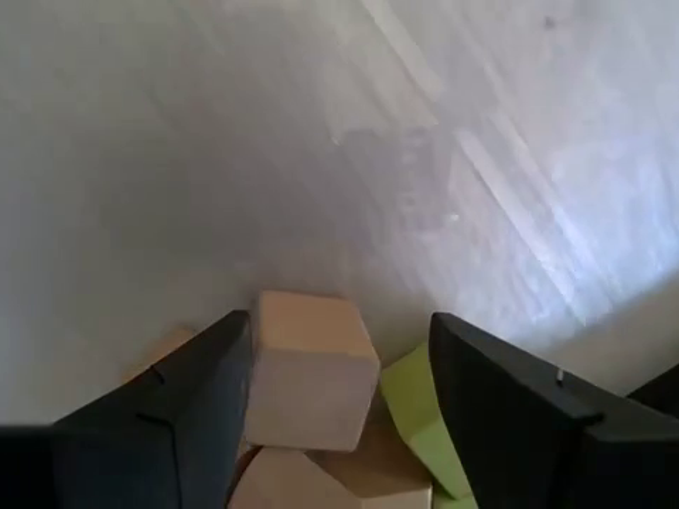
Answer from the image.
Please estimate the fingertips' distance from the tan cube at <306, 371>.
0.5 inches.

